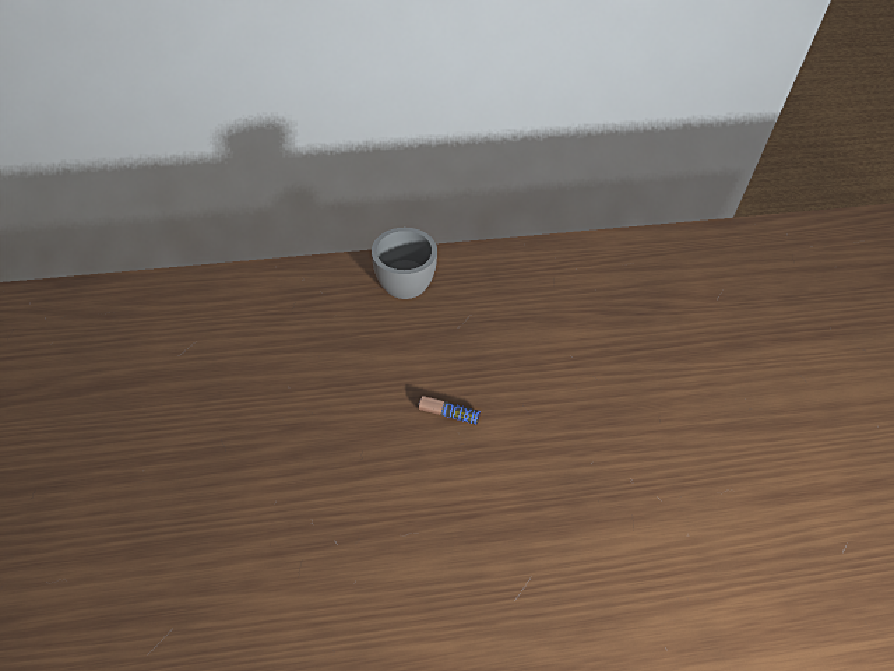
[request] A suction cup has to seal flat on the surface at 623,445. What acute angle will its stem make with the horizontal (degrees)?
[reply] 90
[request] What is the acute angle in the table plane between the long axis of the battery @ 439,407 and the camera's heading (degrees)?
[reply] 75
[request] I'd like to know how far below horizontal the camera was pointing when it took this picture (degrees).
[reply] 51
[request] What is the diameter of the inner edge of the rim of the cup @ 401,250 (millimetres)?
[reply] 44
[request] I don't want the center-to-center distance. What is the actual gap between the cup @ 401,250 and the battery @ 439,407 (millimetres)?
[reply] 96
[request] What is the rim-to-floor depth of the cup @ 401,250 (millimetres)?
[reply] 30
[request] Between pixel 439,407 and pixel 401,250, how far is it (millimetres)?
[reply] 155
